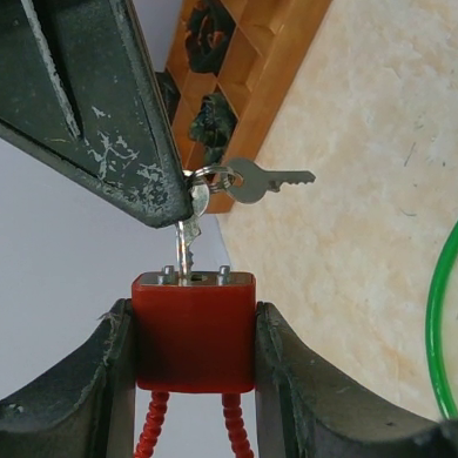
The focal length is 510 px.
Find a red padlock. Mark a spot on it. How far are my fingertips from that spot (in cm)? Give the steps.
Where the fingertips would meet: pixel (199, 317), depth ≈ 14.9 cm
Red padlock: pixel (196, 310), depth ≈ 13.1 cm
Forward = object depth − fingertip depth = 13.1 − 14.9 = -1.8 cm
Right of the fingertips ≈ -0.1 cm
Down from the fingertips ≈ -0.4 cm
Straight-line distance = √(forward² + right² + down²) = √((-1.8)² + (-0.1)² + (-0.4)²) = 1.8 cm
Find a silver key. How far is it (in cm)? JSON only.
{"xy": [189, 230], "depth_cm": 14.3}
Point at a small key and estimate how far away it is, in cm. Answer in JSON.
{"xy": [262, 181], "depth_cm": 14.6}
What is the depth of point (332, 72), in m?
0.557
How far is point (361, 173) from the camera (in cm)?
53.2
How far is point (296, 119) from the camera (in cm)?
62.2
